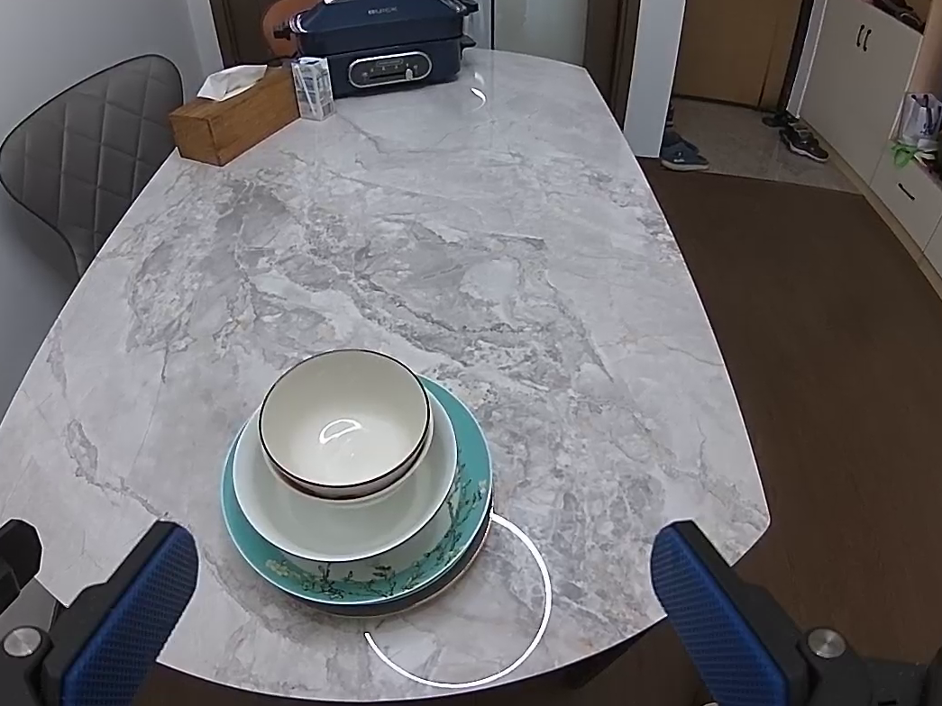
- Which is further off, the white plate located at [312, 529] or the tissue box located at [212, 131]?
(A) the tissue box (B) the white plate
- A
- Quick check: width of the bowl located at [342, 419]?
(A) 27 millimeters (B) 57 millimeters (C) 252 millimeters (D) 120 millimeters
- D
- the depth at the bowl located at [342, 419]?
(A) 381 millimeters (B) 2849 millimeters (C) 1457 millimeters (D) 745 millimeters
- A
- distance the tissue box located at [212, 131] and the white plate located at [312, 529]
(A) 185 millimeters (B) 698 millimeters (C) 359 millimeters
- B
